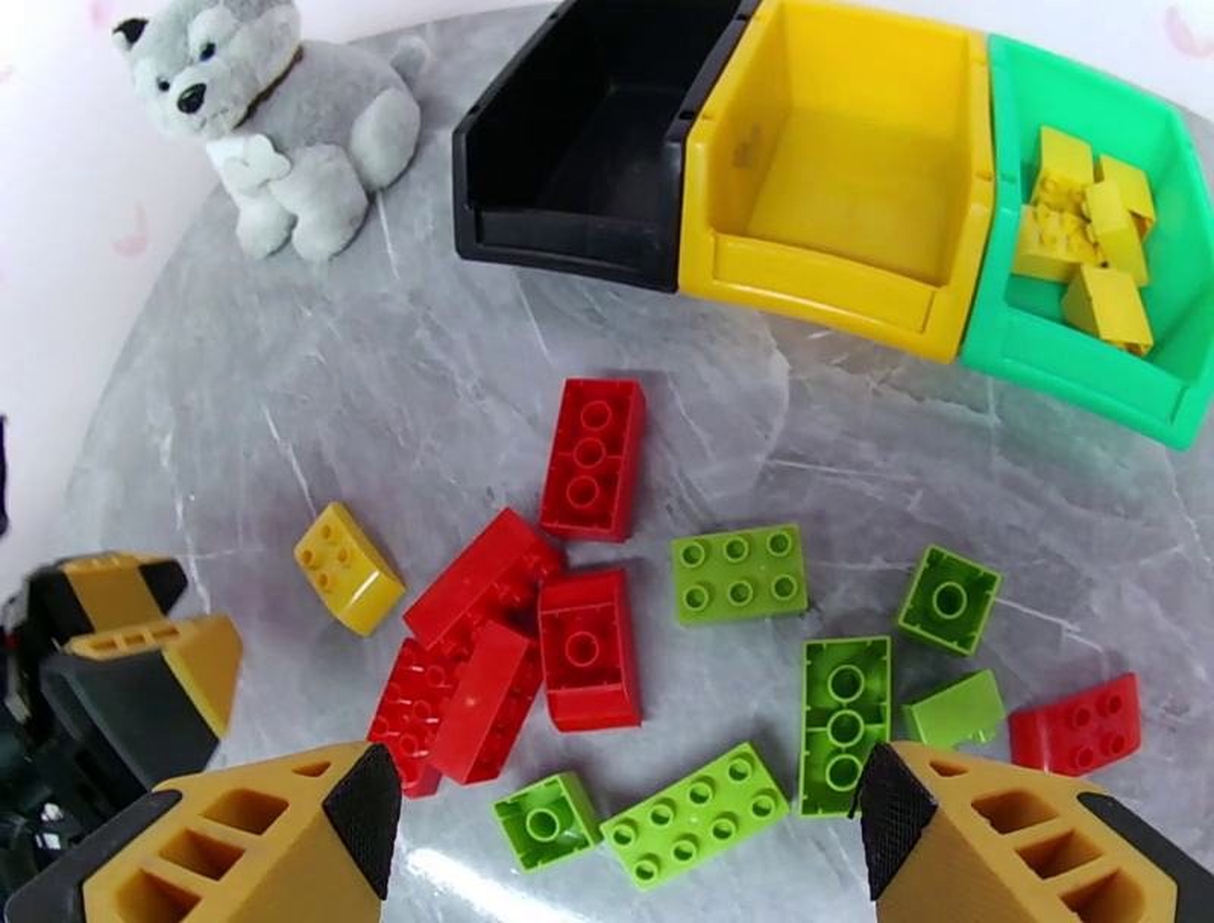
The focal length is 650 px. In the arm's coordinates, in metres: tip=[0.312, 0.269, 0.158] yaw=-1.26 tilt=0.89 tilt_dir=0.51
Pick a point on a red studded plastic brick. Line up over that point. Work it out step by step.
Red studded plastic brick: at (600, 421)
Going straight down, the gripper lands at: (727, 739)
Offset right in the picture ≈ -0.045 m
Offset up in the picture ≈ 0.129 m
Picture right, in the arm's axes = (cos(yaw), sin(yaw)) = (cos(-1.26), sin(-1.26)) = (0.306, -0.952)
Picture up, in the arm's axes = (-sin(yaw), cos(yaw)) = (0.952, 0.306)
Move = offset right × picture right + offset up × picture up = -0.045 × (0.306, -0.952) + 0.129 × (0.952, 0.306) = (0.109, 0.082) m
Goal = tip + move = (0.312, 0.269) + (0.109, 0.082) = (0.421, 0.351) m
Distance to move = √(0.109² + 0.082²) = 0.136 m
Lined up to begin with (within 0.02 m)? 0.136 ≥ 0.02, so no
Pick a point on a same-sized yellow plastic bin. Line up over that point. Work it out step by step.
Same-sized yellow plastic bin: at (841, 175)
Going straight down, the gripper lands at: (727, 739)
Offset right in the picture ≈ 0.082 m
Offset up in the picture ≈ 0.265 m
Picture right, in the arm's axes = (cos(yaw), sin(yaw)) = (cos(-1.26), sin(-1.26)) = (0.306, -0.952)
Picture up, in the arm's axes = (-sin(yaw), cos(yaw)) = (0.952, 0.306)
Move = offset right × picture right + offset up × picture up = 0.082 × (0.306, -0.952) + 0.265 × (0.952, 0.306) = (0.277, 0.003) m
Goal = tip + move = (0.312, 0.269) + (0.277, 0.003) = (0.589, 0.272) m
Distance to move = √(0.277² + 0.003²) = 0.277 m
Lined up to begin with (within 0.02 m)? 0.277 ≥ 0.02, so no
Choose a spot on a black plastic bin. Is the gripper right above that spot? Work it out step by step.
Black plastic bin: at (571, 146)
Going straight down, the gripper lands at: (727, 739)
Offset right in the picture ≈ -0.068 m
Offset up in the picture ≈ 0.319 m
Picture right, in the arm's axes = (cos(yaw), sin(yaw)) = (cos(-1.26), sin(-1.26)) = (0.306, -0.952)
Picture up, in the arm's axes = (-sin(yaw), cos(yaw)) = (0.952, 0.306)
Move = offset right × picture right + offset up × picture up = -0.068 × (0.306, -0.952) + 0.319 × (0.952, 0.306) = (0.283, 0.162) m
Goal = tip + move = (0.312, 0.269) + (0.283, 0.162) = (0.595, 0.431) m
Distance to move = √(0.283² + 0.162²) = 0.326 m
Lined up (within 0.02 m)? 0.326 ≥ 0.02, so no
